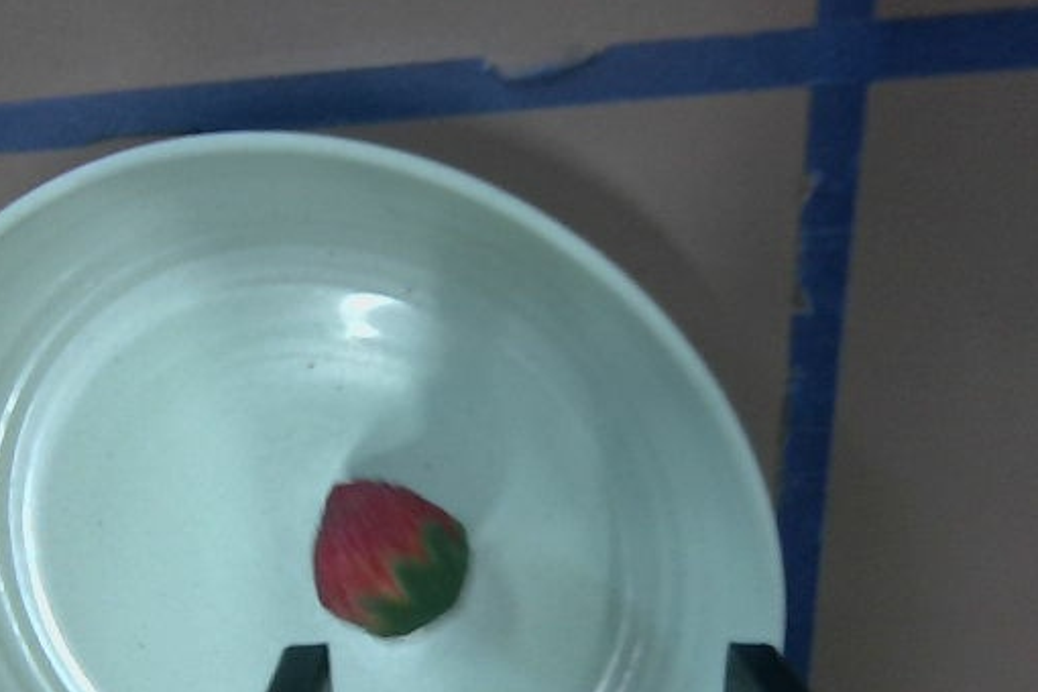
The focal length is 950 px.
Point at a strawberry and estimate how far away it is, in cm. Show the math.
Position in the image: (391, 552)
Endpoints: (315, 541), (463, 580)
Span in the image = √((463 − 315)² + (580 − 541)²) = 153 px
Physical span ≈ 3.2 cm
Depth = focal length × physical span / span in the image = 950 × 3.2 / 153 = 19.9 cm
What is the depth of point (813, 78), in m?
0.171
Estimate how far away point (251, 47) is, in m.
0.182
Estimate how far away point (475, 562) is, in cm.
20.9
